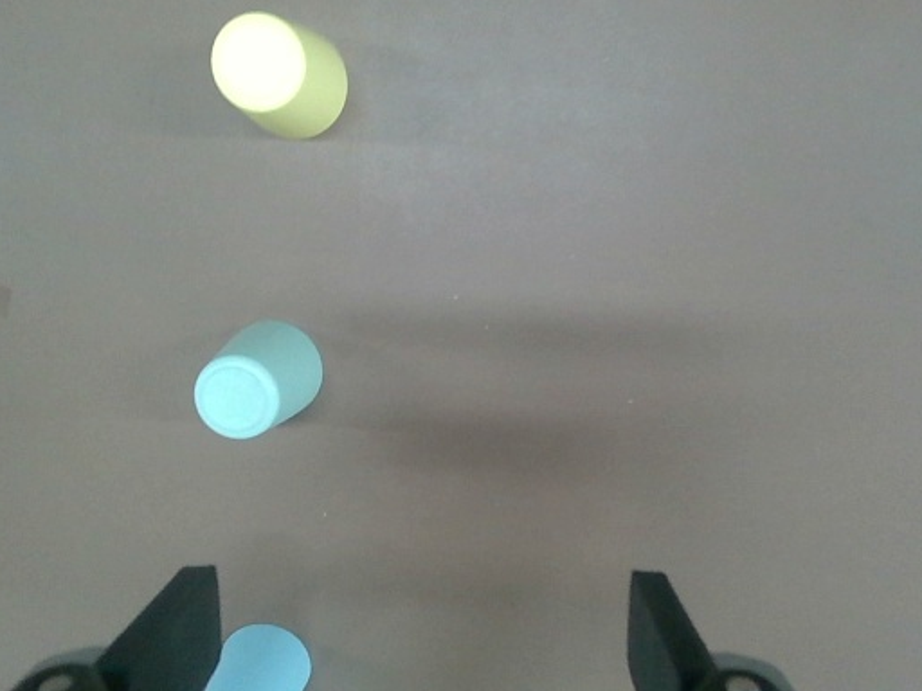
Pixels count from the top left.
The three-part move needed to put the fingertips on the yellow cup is 4 inches left, 7 inches up and 11 inches forward.
